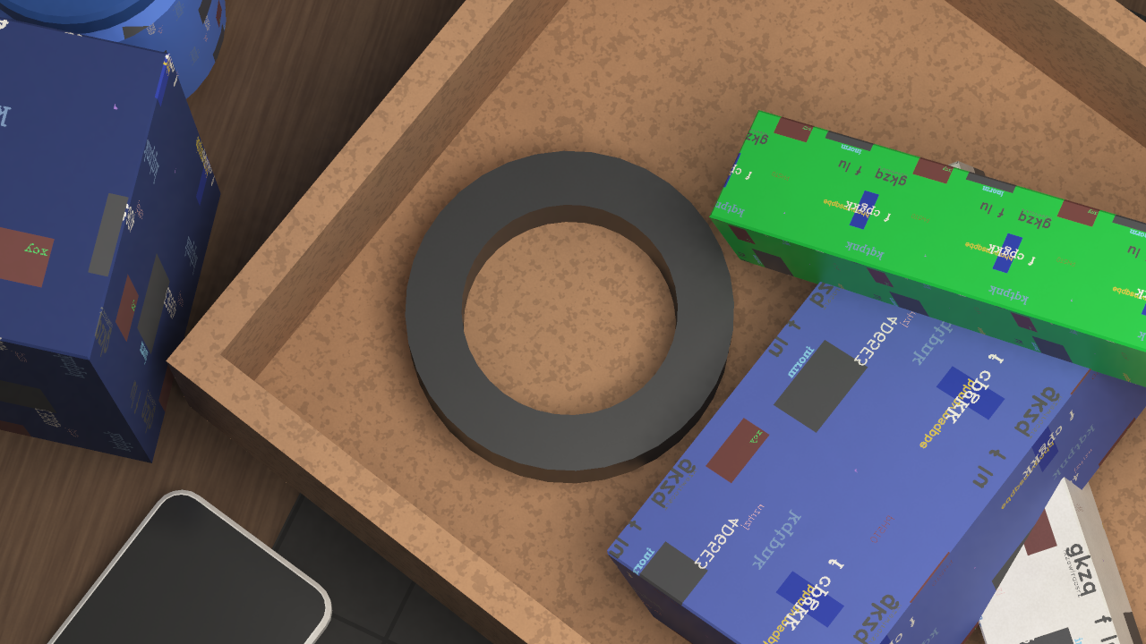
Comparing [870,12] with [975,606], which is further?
[870,12]

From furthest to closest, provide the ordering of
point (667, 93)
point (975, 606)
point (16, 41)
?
point (667, 93) > point (975, 606) > point (16, 41)

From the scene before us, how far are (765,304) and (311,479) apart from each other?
18.3cm

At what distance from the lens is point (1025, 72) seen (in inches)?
51.60

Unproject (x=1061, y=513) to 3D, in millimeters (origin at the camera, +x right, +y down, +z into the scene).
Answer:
(165, 65, 1221)

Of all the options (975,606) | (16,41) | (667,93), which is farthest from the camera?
(667,93)

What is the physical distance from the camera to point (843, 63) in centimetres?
131.2

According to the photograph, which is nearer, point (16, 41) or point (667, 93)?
point (16, 41)

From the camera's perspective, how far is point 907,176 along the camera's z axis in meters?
1.200

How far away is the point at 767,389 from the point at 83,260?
244mm

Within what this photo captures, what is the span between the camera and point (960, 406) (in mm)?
1199

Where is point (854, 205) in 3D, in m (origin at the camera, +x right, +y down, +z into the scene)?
(0.094, -0.039, 1.202)

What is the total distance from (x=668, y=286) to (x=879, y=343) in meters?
0.104

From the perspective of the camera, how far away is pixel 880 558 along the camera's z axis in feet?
3.884

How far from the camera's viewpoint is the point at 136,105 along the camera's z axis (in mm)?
1133

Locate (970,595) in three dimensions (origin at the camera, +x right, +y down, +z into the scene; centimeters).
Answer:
(13.4, 9.2, 121.1)

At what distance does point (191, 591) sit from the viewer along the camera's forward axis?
49.62 inches

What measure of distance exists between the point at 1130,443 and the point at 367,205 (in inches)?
11.14

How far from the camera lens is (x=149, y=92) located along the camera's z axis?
1.134 metres

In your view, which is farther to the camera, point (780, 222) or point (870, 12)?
point (870, 12)

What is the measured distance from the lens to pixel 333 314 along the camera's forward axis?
1290mm

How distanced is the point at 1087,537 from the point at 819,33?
0.217m

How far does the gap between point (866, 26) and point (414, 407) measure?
0.710ft
